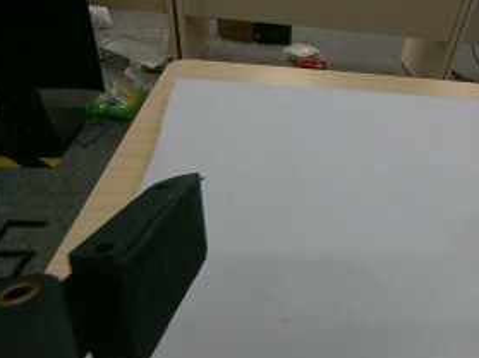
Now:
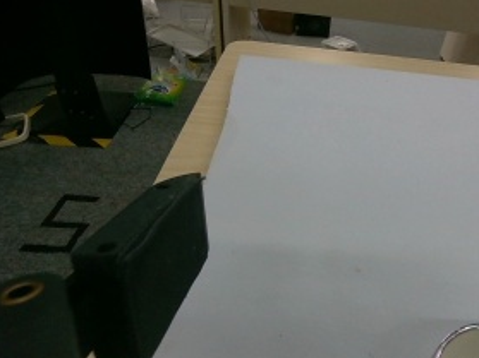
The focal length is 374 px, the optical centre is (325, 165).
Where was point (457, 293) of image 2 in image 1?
[391, 335]
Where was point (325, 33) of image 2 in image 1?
[286, 41]
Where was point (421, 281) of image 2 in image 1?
[354, 325]
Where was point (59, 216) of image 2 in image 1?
[1, 245]
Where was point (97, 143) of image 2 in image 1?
[44, 162]
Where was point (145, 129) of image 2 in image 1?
[98, 145]
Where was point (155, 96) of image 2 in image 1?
[109, 111]
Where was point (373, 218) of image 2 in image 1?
[307, 255]
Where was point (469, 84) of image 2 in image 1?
[414, 101]
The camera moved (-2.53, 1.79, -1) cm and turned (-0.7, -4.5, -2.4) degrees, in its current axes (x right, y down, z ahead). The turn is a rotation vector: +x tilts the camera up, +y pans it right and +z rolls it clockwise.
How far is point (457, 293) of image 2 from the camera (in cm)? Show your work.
Match in image 1: (391, 335)
Lens distortion: small
Without the rotation = (391, 335) rotated by (0.7, 4.5, 2.4) degrees = (414, 335)
Shift in x = 414 - 457 = -43 px
Pixels from centre = 414 - 325 = 89 px
Depth = (focal length * move right - pixels from centre * move ahead) / shift = (374 * (-2.53) - 89 * (-1)) / (-43) = (-946.22 - (-89)) / (-43) = -857.22 / (-43) = 19.9 cm
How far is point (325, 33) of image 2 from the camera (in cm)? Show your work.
Match in image 1: (286, 41)
Lens distortion: small
Without the rotation = (286, 41) rotated by (0.7, 4.5, 2.4) degrees = (321, 36)
Shift in x = 321 - 325 = -4 px, too small to triangulate
Depth: about 229.3 cm
